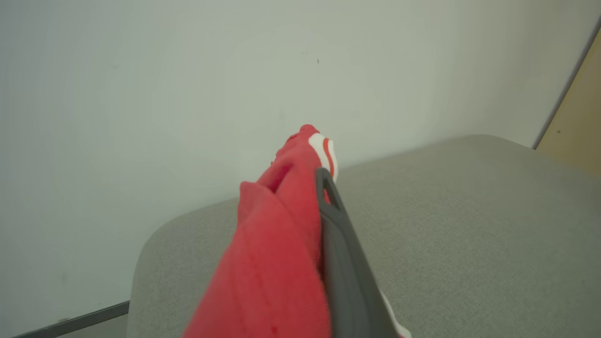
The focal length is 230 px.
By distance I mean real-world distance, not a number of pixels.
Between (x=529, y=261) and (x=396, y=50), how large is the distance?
0.385m

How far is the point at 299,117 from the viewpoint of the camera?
17.42 inches

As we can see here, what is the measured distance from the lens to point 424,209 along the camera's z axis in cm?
33.9

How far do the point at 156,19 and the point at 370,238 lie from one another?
0.396 m

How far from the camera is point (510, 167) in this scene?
428mm

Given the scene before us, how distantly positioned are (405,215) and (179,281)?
0.296 m

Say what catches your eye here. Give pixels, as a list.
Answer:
- shirt (282,226)

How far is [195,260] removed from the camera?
10.52 inches

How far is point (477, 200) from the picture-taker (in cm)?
35.3

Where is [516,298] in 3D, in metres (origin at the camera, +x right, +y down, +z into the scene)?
(0.231, 0.138, 0.238)

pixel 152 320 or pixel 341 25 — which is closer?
pixel 152 320

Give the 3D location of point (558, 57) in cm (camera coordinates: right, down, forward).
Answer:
(71.7, -31.4, 60.3)

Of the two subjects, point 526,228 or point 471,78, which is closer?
point 526,228

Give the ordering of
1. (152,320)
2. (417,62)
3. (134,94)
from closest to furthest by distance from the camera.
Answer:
(152,320) → (134,94) → (417,62)

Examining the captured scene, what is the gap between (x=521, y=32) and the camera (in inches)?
19.54

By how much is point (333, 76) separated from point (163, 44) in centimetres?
27.2

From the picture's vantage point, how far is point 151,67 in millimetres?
328

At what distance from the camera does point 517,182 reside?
390mm
